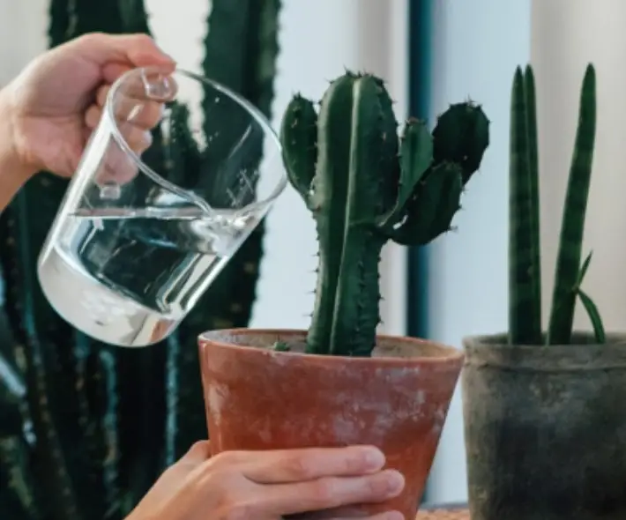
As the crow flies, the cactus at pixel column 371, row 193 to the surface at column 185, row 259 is 13.0cm.
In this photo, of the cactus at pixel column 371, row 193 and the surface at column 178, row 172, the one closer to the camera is the cactus at pixel column 371, row 193.
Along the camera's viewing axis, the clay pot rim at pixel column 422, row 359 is 60.5cm out.
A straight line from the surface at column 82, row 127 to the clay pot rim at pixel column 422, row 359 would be 35.6cm long.
